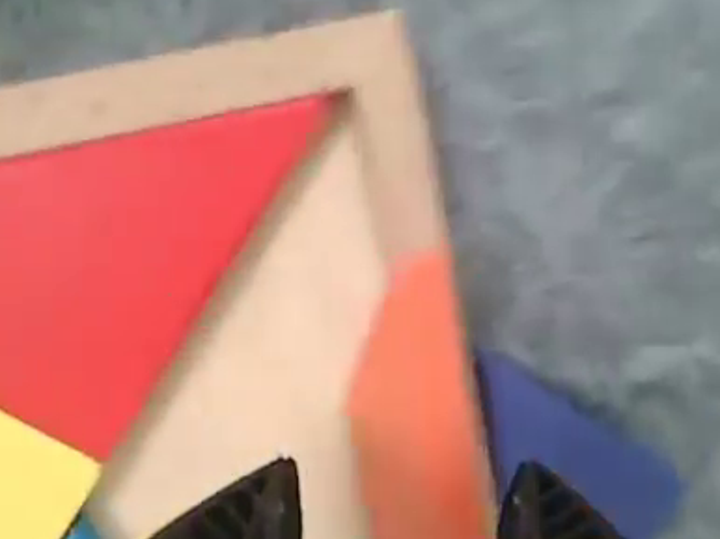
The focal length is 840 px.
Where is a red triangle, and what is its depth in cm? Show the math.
Position in the image: (45, 280)
Opposite edges: (34, 155), (96, 458)
Apparent span = √((96 − 34)² + (458 − 155)²) = 309 px
Physical span ≈ 5.1 cm
Distance = focal length × physical span / apparent span = 840 × 5.1 / 309 = 13.9 cm
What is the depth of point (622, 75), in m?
0.145
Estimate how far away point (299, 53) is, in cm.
13.2
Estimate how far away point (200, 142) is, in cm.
13.4
